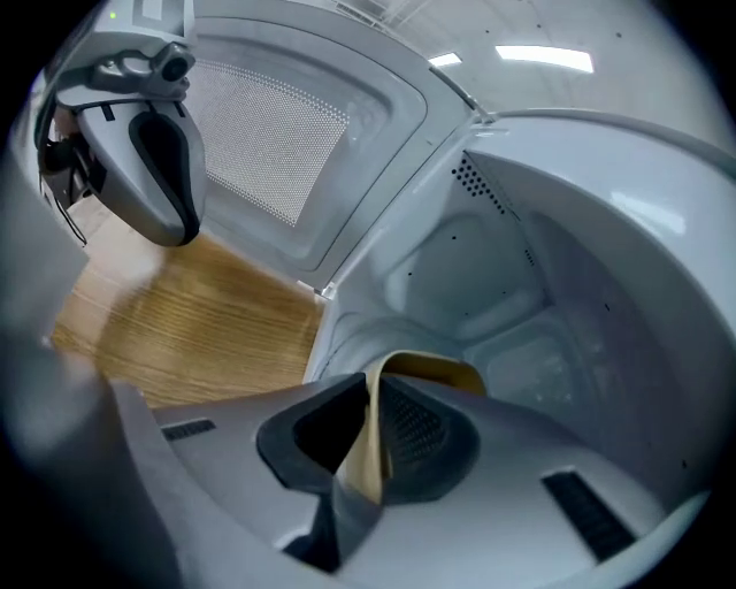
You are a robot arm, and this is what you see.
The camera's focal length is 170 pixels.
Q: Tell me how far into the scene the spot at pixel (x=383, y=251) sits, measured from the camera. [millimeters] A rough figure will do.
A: 161 millimetres
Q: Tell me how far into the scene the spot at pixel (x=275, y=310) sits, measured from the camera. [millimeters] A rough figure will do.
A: 180 millimetres
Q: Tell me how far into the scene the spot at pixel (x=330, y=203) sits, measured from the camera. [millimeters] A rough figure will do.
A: 140 millimetres
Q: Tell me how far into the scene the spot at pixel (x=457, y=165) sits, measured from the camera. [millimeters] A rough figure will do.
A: 96 millimetres
